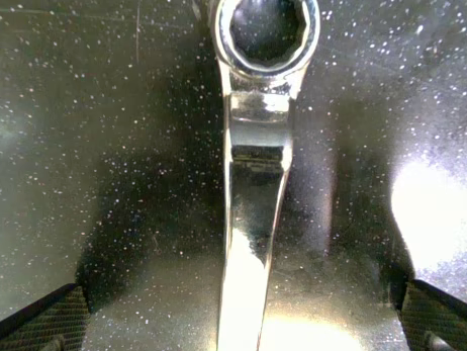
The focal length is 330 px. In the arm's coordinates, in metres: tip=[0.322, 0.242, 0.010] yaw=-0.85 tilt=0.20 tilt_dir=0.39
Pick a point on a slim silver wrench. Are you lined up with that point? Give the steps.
Slim silver wrench: pixel (261, 87)
Going straight down, the gripper lands at: (236, 304)
Gap right in the picture ≈ 0.006 m
Gap up in the picture ≈ 0.061 m
Picture right, in the arm's axes = (cos(yaw), sin(yaw)) = (cos(-0.85), sin(-0.85)) = (0.660, -0.751)
Picture up, in the arm's axes = (-sin(yaw), cos(yaw)) = (0.751, 0.660)
Move = gap right * picture right + gap up * picture up = 0.006 * (0.660, -0.751) + 0.061 * (0.751, 0.660) = (0.050, 0.036) m
Goal = tip + move = (0.322, 0.242) + (0.050, 0.036) = (0.372, 0.278) m
Length of the move = sqrt(0.050^2 + 0.036^2) = 0.062 m
Lined up (within 0.02 m)? 0.062 >= 0.02, so no
